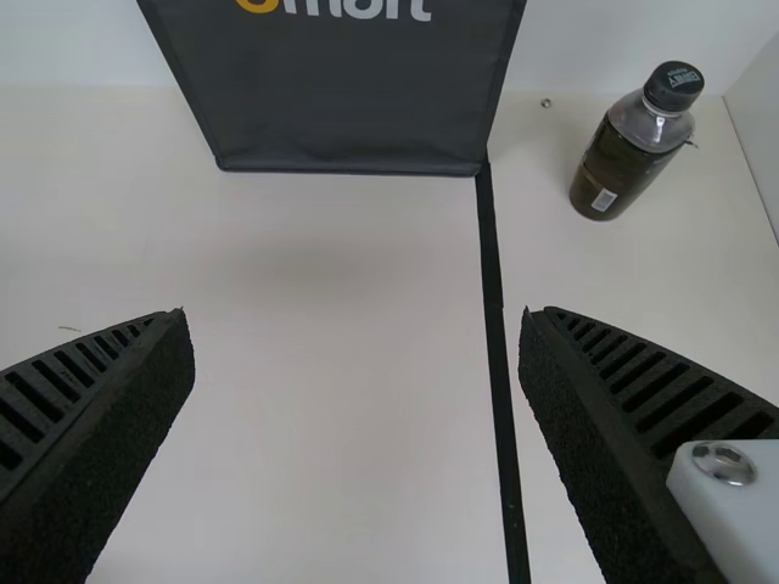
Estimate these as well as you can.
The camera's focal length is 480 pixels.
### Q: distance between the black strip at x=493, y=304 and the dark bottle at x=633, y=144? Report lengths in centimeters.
18.7

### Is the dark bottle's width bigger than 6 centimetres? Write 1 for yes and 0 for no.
1

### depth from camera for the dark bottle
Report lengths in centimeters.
40.8

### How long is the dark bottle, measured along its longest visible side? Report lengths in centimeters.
16.6

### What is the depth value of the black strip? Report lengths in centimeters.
47.1

